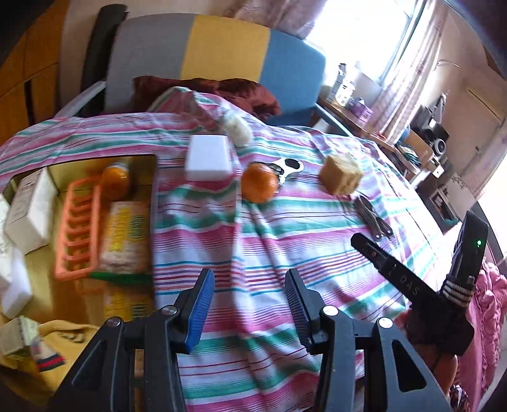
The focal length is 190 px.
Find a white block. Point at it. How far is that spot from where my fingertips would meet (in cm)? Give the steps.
Where the fingertips would meet: at (248, 272), depth: about 13.1 cm
White block: at (208, 157), depth: about 25.3 cm
Ahead = object depth - fingertip depth = 25.3 - 13.1 = 12.2 cm
Right of the fingertips: about -5.6 cm
Down from the fingertips: about -12.3 cm
Straight-line distance = sqrt(ahead^2 + right^2 + down^2) = sqrt(12.2^2 + (-5.6)^2 + (-12.3)^2) = 18.2 cm
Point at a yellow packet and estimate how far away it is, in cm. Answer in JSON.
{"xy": [127, 228], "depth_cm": 16.0}
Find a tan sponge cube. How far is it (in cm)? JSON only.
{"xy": [341, 174], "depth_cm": 32.6}
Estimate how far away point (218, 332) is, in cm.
15.3
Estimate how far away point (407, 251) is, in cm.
33.0
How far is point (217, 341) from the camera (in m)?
0.15
